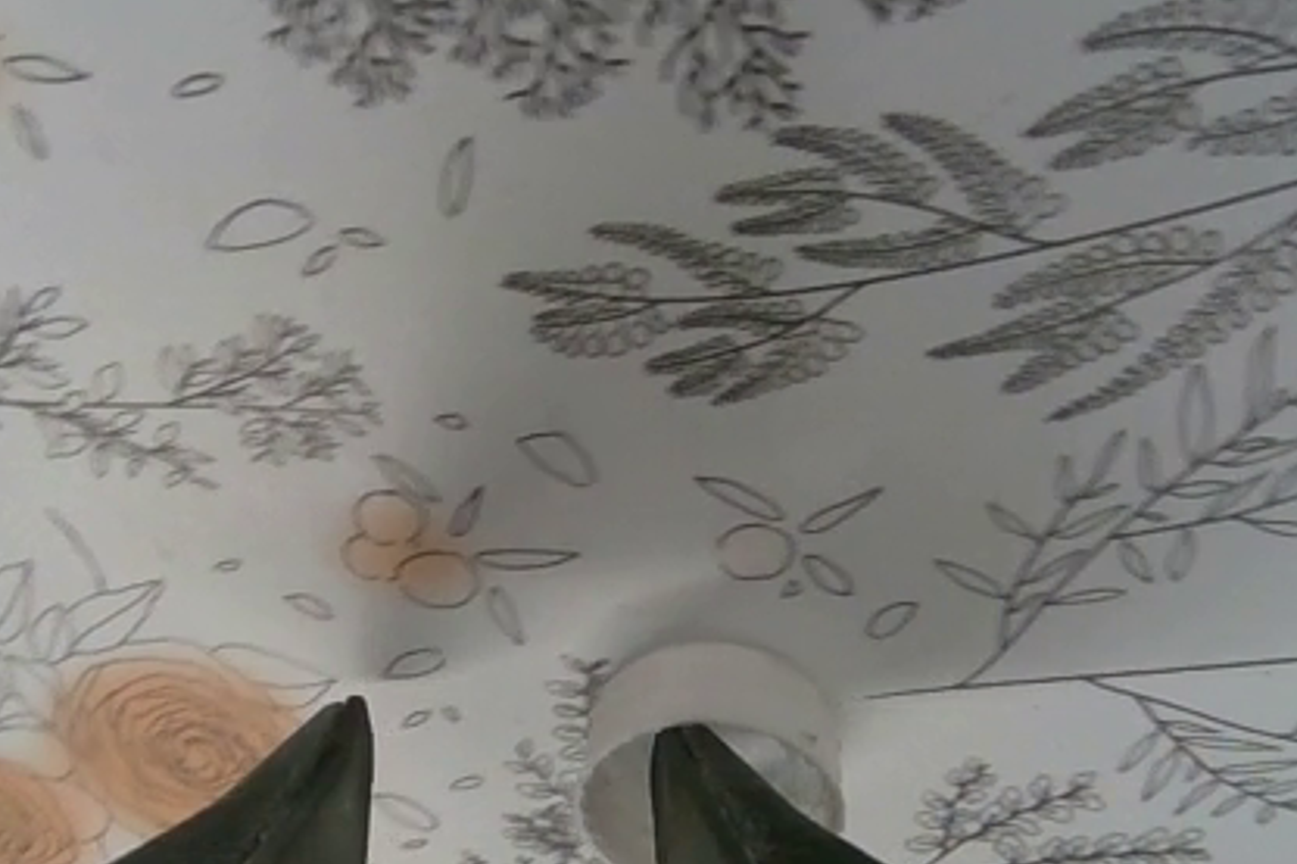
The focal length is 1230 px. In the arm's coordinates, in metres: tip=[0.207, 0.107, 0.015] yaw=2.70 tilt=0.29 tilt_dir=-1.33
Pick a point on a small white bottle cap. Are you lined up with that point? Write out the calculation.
Small white bottle cap: at (737, 690)
Where the gripper would land: (520, 698)
Offset right in the image ≈ 0.027 m
Offset up in the image ≈ 0.009 m
Image right, in the arm's axes = (cos(yaw), sin(yaw)) = (cos(2.70), sin(2.70)) = (-0.904, 0.427)
Image up, in the arm's axes = (-sin(yaw), cos(yaw)) = (-0.427, -0.904)
Move = offset right · image right + offset up · image up = 0.027 · (-0.904, 0.427) + 0.009 · (-0.427, -0.904) = (-0.028, 0.003) m
Target = tip + move = (0.207, 0.107) + (-0.028, 0.003) = (0.179, 0.110) m
Length of the move = √((-0.028)² + 0.003²) = 0.028 m
Lined up (within 0.02 m)? 0.028 ≥ 0.02, so no
